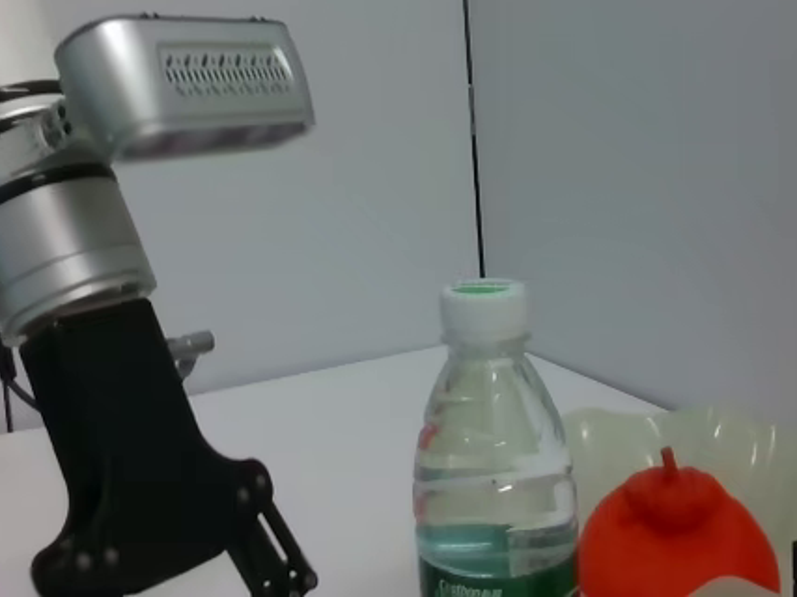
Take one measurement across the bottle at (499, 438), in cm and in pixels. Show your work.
True size ≈ 5.3 cm
Edge pixels: (419, 438), (564, 438)
Apparent size = 564 − 419 = 145 px
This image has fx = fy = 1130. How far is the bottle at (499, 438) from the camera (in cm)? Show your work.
Distance from the camera = focal length × true size ÷ apparent size = 1130 × 5.3 ÷ 145 = 41.3 cm
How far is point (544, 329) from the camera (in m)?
0.945
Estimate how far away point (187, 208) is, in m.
0.897
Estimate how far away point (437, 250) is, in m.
0.996
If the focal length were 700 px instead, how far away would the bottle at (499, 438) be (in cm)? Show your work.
Distance from the camera = focal length × true size ÷ apparent size = 700 × 5.3 ÷ 145 = 25.6 cm
